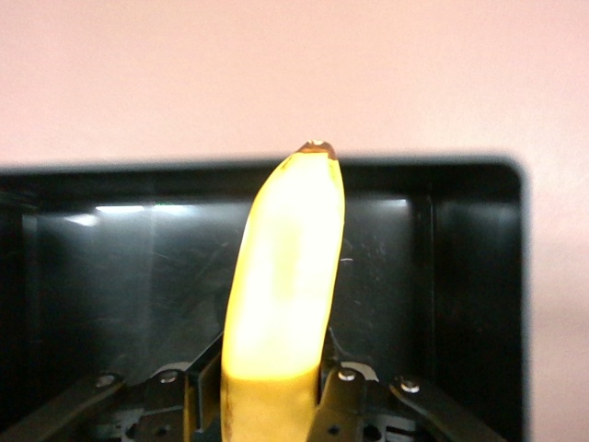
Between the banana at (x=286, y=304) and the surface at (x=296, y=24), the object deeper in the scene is the surface at (x=296, y=24).
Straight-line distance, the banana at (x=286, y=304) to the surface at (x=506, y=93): 22.6 cm.
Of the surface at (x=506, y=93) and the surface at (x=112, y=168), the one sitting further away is the surface at (x=506, y=93).
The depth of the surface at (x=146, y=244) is 25.6 cm.
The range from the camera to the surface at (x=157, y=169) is 20.3 cm.
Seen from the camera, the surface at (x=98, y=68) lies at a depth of 25.5 cm.
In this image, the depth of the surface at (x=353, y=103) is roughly 24.8 cm.
